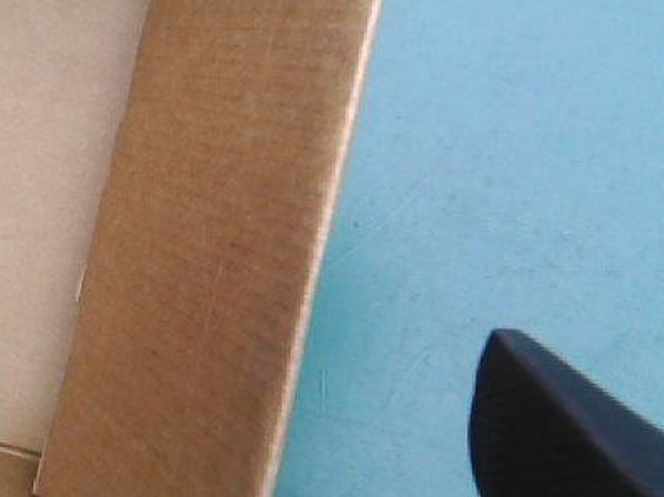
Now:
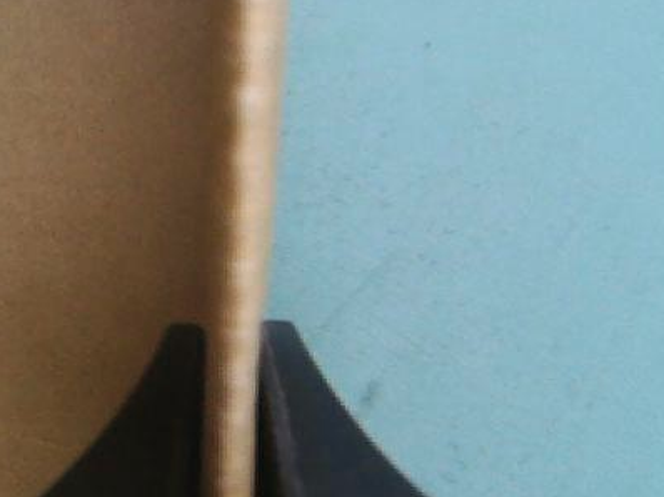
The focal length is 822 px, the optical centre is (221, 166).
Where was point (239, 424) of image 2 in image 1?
moved
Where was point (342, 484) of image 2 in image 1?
on the gripper
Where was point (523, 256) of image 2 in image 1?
out of view
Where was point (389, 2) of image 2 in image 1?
[631, 14]
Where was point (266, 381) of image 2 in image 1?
on the gripper
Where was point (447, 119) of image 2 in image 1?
out of view
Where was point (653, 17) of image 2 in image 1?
out of view
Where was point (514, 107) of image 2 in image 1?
out of view
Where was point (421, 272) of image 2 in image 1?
[660, 356]
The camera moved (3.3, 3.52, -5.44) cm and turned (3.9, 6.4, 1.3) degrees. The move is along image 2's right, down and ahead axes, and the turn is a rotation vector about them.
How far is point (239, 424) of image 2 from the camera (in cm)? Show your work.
Match in image 1: it moved, so can't triangulate
Depth: about 9.5 cm
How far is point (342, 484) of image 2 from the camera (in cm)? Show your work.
Match in image 1: it moves with the camera, so can't triangulate
Depth: about 7.8 cm
